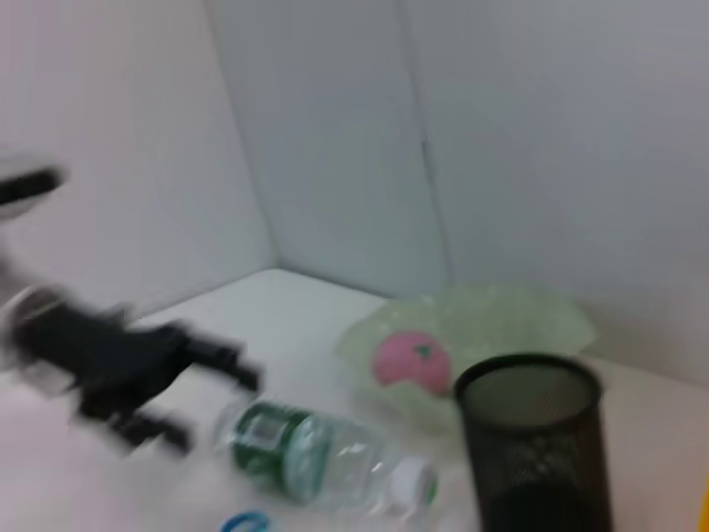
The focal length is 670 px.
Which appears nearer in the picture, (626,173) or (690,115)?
(690,115)

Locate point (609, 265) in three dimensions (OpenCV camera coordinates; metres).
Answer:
(0.204, -0.002, 0.556)

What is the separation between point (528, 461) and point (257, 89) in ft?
2.197

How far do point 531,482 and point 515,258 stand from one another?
0.996 feet

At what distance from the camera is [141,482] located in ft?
1.820

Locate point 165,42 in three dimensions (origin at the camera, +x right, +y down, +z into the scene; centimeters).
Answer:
(-25.7, -29.5, 88.7)

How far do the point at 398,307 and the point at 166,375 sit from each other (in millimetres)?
274

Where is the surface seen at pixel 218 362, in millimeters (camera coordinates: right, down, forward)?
(-102, 68, 477)

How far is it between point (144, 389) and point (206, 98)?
586 mm

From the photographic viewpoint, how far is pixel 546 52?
523 mm

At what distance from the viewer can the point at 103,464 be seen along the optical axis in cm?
59.3

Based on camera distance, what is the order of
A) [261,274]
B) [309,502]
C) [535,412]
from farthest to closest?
[261,274], [309,502], [535,412]

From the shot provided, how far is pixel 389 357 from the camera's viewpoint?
56.8cm

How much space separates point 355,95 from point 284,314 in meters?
0.292

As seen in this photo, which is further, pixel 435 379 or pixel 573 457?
pixel 435 379

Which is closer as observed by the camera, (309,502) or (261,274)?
(309,502)

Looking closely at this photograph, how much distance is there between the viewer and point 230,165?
976 mm

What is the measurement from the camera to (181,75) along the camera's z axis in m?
0.908

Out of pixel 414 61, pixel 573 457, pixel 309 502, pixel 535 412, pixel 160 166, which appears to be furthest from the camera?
pixel 160 166

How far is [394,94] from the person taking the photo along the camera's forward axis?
67.9cm

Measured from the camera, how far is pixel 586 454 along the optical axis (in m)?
0.362

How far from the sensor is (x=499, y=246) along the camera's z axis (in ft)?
2.123

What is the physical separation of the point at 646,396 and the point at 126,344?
0.398 m
